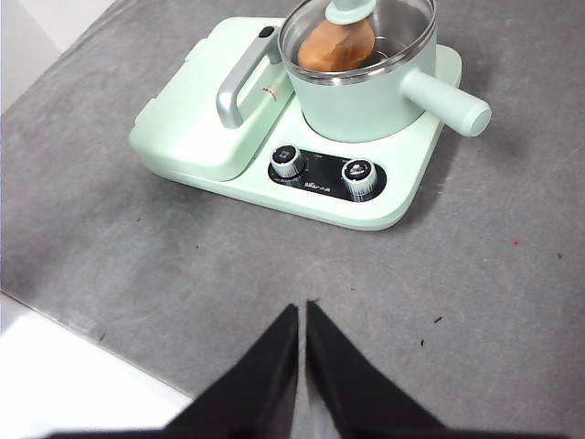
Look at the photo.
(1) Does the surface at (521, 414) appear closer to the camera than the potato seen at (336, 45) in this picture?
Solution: Yes.
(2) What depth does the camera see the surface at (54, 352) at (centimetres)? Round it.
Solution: 47
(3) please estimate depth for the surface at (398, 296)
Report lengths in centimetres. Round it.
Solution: 40
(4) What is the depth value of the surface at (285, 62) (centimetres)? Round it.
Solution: 40
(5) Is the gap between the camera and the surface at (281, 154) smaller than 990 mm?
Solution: Yes.
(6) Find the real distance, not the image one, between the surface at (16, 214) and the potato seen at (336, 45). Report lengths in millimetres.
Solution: 540
